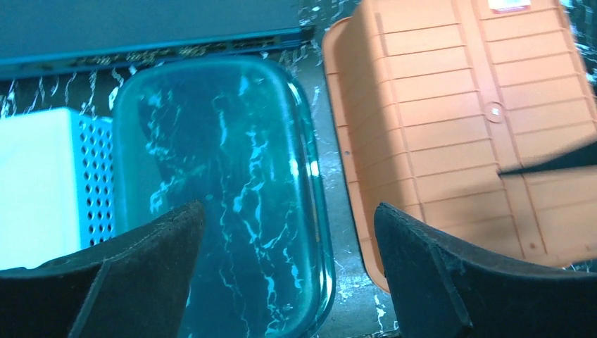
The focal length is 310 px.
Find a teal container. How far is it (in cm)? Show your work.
Pixel: (214, 134)
Edge pixels: (115, 216), (322, 188)
Size in pixels = √((322 - 115)² + (216 - 188)²) = 209 px
Real size ≈ 26.2 cm
Depth = focal length × real size / size in pixels = 310 × 26.2 / 209 = 38.9 cm
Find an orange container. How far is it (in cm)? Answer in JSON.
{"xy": [461, 93], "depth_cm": 31.1}
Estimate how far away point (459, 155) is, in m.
0.301
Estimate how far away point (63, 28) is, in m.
0.381
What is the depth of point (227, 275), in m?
0.381
